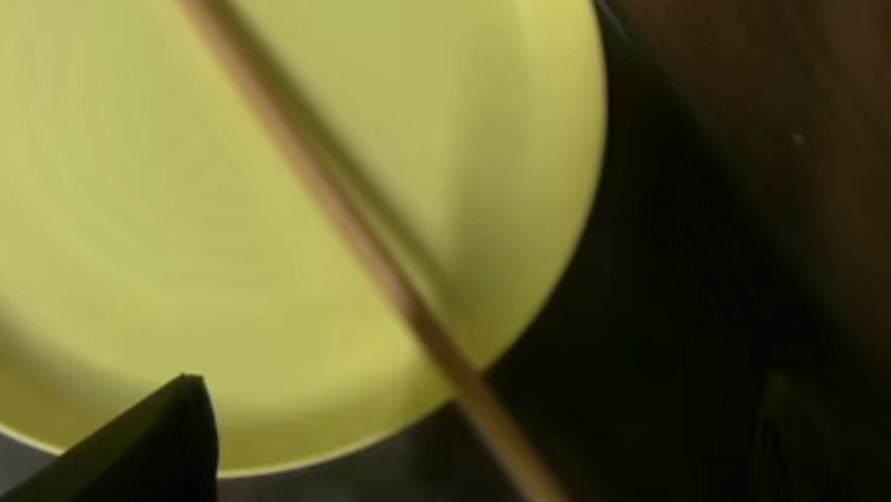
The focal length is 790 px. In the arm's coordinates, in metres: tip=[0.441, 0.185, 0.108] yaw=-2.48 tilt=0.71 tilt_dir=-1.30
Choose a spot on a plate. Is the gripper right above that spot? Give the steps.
Plate: pixel (20, 160)
Where the gripper would land: (340, 386)
Error right in the image ≈ -0.076 m
Error up in the image ≈ 0.052 m
Image right, in the arm's axes = (cos(yaw), sin(yaw)) = (cos(-2.48), sin(-2.48)) = (-0.789, -0.614)
Image up, in the arm's axes = (-sin(yaw), cos(yaw)) = (0.614, -0.789)
Move = error right × image right + error up × image up = -0.076 × (-0.789, -0.614) + 0.052 × (0.614, -0.789) = (0.092, 0.006) m
Goal = tip + move = (0.441, 0.185) + (0.092, 0.006) = (0.533, 0.191) m
Distance to move = √(0.092² + 0.006²) = 0.092 m
Lined up (within 0.02 m)? 0.092 ≥ 0.02, so no
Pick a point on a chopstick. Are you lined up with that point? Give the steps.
Chopstick: pixel (310, 172)
Where the gripper would land: (340, 386)
Error right in the image ≈ -0.009 m
Error up in the image ≈ 0.053 m
Image right, in the arm's axes = (cos(yaw), sin(yaw)) = (cos(-2.48), sin(-2.48)) = (-0.789, -0.614)
Image up, in the arm's axes = (-sin(yaw), cos(yaw)) = (0.614, -0.789)
Move = error right × image right + error up × image up = -0.009 × (-0.789, -0.614) + 0.053 × (0.614, -0.789) = (0.040, -0.036) m
Goal = tip + move = (0.441, 0.185) + (0.040, -0.036) = (0.481, 0.149) m
Distance to move = √(0.040² + (-0.036)²) = 0.054 m
Lined up (within 0.02 m)? 0.054 ≥ 0.02, so no
